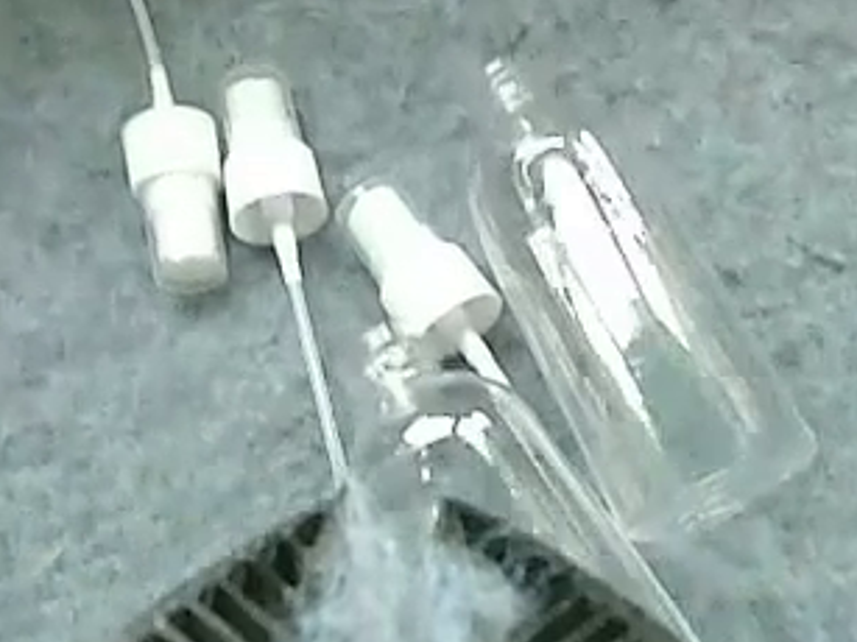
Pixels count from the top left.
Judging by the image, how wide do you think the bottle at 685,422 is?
The bottle at 685,422: about 4.2 cm.
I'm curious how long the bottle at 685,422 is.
It's 10.5 cm long.
